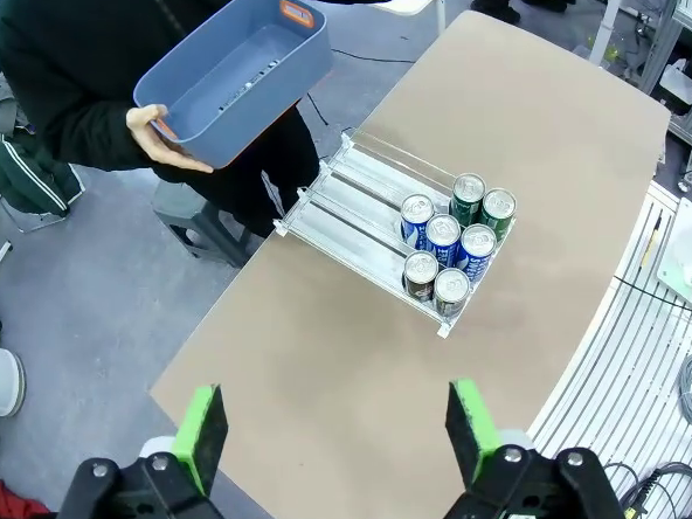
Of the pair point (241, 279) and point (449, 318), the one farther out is point (241, 279).
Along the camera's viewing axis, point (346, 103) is 2040 mm out.
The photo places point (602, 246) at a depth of 692 mm.
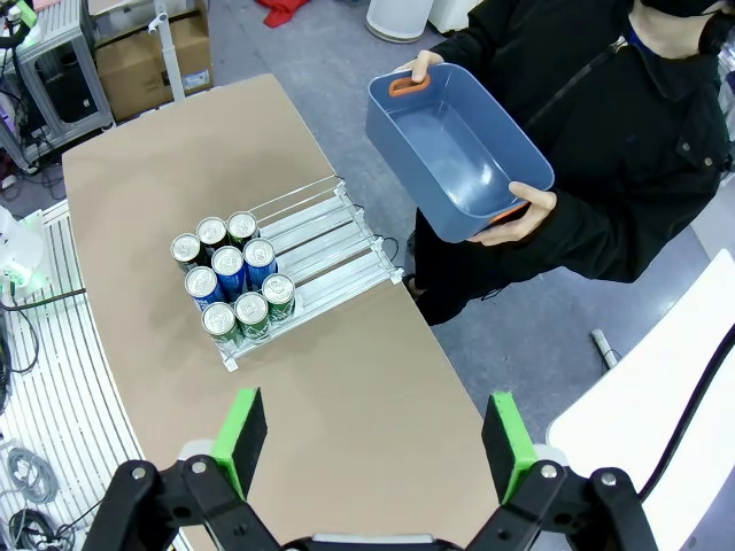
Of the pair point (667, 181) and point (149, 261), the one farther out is point (149, 261).
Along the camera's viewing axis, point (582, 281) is 2025 mm out.
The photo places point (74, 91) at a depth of 1527 mm.
